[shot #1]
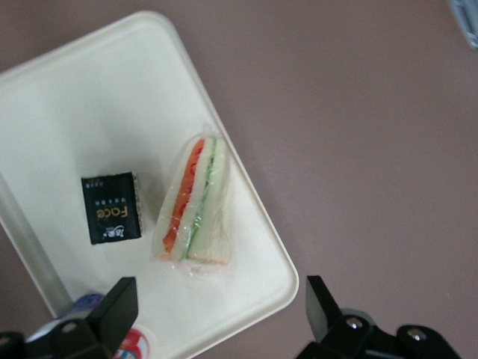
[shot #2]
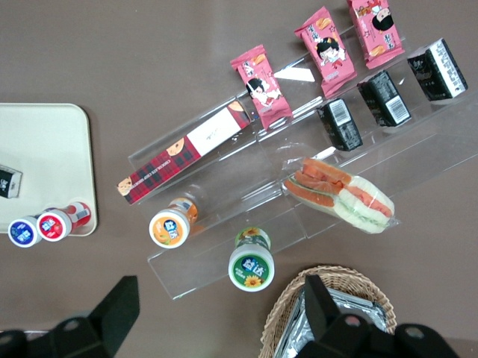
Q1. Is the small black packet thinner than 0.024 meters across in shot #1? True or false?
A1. false

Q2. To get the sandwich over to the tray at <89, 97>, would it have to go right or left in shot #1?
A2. left

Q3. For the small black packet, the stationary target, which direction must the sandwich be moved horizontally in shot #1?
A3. left

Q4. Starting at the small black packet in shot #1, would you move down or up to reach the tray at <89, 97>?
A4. up

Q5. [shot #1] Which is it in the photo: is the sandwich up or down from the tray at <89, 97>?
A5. down

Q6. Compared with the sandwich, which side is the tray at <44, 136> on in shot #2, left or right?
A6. left

